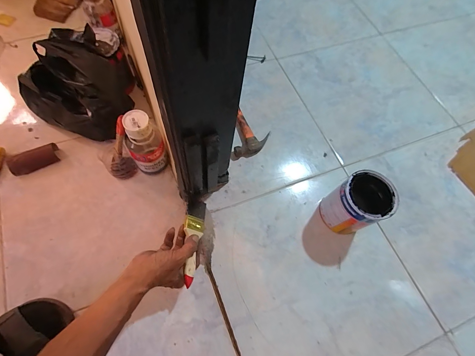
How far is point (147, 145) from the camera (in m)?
0.512
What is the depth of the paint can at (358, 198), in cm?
52.9
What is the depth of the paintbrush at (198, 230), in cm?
49.1
